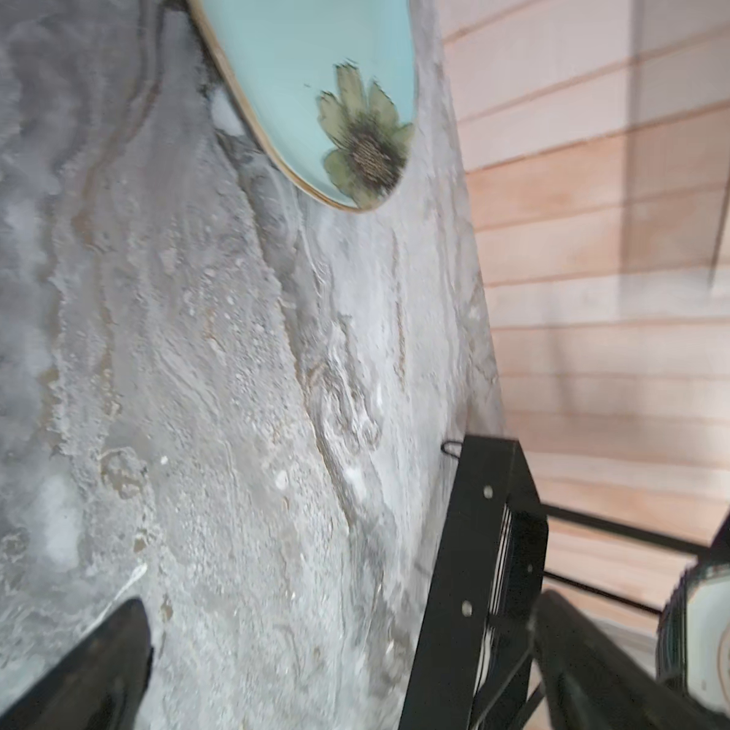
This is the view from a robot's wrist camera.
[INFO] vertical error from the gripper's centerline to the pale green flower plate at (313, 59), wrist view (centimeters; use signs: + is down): -13.5
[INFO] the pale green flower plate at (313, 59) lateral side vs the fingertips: left
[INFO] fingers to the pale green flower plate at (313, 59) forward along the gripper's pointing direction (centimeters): 22.6
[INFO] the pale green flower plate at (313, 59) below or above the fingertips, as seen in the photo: above
